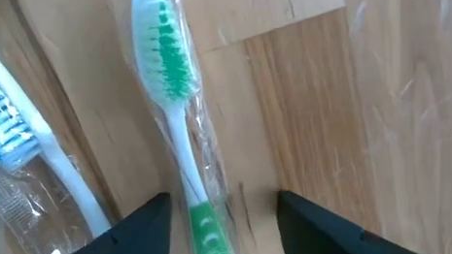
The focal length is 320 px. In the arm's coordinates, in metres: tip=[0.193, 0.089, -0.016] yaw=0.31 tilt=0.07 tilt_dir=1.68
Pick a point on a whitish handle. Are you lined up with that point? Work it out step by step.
Whitish handle: pixel (196, 197)
Spot straight below the gripper: (230, 201)
Offset right in the picture ≈ -0.012 m
Offset up in the picture ≈ 0.006 m
Picture right, in the arm's axes = (cos(yaw), sin(yaw)) = (cos(0.31), sin(0.31)) = (0.952, 0.305)
Picture up, in the arm's axes = (-sin(yaw), cos(yaw)) = (-0.305, 0.952)
Move = offset right × picture right + offset up × picture up = -0.012 × (0.952, 0.305) + 0.006 × (-0.305, 0.952) = (-0.013, 0.002) m
Goal = tip + move = (0.193, 0.089) + (-0.013, 0.002) = (0.180, 0.091) m
Distance to move = √((-0.013)² + 0.002²) = 0.013 m
Lined up (within 0.02 m)? 0.013 < 0.02, so yes
